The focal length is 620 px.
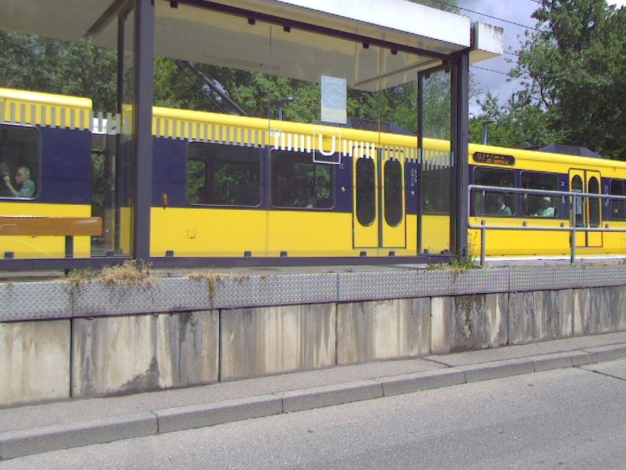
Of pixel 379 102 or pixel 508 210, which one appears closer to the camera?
pixel 508 210

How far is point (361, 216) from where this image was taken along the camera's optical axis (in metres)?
15.2

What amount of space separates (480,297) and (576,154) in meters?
11.9

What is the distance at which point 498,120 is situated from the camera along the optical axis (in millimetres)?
26908

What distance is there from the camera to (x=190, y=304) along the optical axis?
5023 mm

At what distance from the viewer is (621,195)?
28.4ft

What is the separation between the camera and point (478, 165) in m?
18.3

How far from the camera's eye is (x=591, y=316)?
26.6ft

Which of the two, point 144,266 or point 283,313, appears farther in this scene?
point 283,313

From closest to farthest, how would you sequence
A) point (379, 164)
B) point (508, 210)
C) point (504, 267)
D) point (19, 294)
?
1. point (19, 294)
2. point (504, 267)
3. point (379, 164)
4. point (508, 210)

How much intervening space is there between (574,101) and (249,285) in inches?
1081

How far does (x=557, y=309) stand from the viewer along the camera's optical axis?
7.72 metres

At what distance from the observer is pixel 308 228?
1224cm

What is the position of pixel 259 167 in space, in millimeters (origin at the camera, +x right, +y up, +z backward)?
(-1022, 1233, -11656)

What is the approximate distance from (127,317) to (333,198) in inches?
322

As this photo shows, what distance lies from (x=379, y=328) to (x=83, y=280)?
114 inches

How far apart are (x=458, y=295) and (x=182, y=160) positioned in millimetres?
5847

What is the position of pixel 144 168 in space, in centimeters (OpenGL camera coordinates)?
(-131, 49, -476)

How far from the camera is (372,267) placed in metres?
6.12

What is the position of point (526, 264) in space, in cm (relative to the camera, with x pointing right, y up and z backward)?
(250, -33, -737)

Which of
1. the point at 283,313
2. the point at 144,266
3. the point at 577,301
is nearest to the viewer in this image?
the point at 144,266

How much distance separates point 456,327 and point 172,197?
581 centimetres

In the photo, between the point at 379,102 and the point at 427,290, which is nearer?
the point at 427,290
